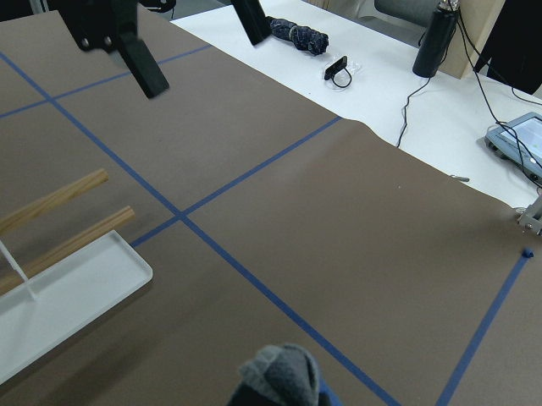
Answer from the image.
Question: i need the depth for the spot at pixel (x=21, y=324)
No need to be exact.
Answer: 44 cm.

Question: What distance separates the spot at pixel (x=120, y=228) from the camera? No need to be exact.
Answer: 55 cm.

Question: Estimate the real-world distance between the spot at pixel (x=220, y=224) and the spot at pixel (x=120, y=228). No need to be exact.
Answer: 14 cm.

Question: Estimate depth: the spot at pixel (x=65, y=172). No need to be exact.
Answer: 62 cm.

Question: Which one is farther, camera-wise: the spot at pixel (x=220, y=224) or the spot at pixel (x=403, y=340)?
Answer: The spot at pixel (x=220, y=224).

